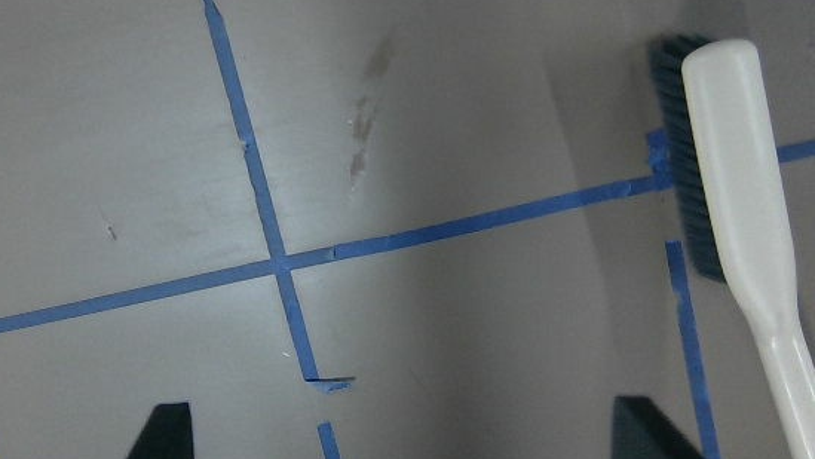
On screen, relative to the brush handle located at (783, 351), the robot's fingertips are lower.
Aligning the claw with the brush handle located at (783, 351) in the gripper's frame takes 22 cm to the right and 6 cm down.
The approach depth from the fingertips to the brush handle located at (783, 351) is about 21 cm.
